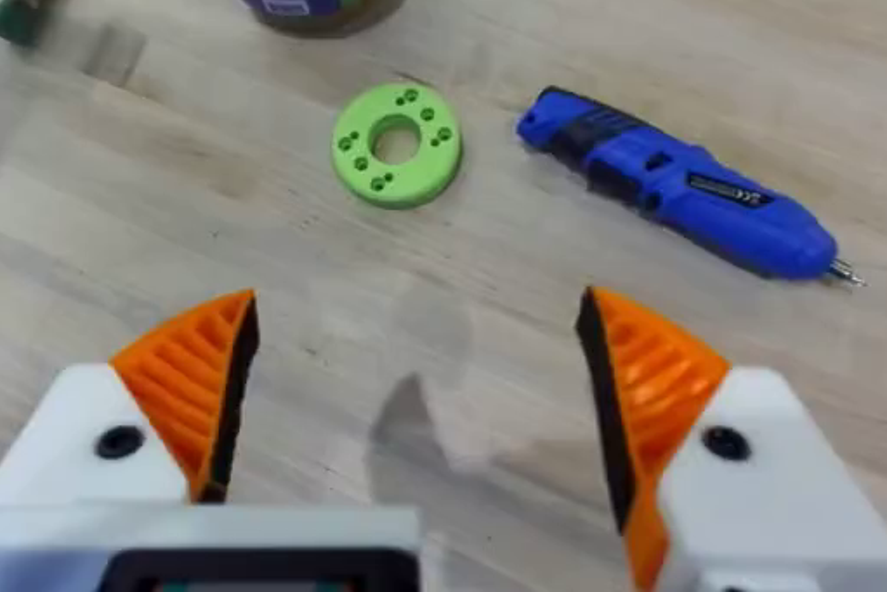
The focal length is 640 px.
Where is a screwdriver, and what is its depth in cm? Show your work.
Location: (644, 167)
Edge pixels: (531, 107), (863, 281)
Span in pixels = sqrt((863 - 531)^2 + (281 - 107)^2) = 375 px
Real span ≈ 23.8 cm
Depth = focal length * real span / span in pixels = 640 * 23.8 / 375 = 40.6 cm
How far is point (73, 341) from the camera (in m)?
0.449
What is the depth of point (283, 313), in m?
0.438
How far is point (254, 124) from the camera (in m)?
0.474
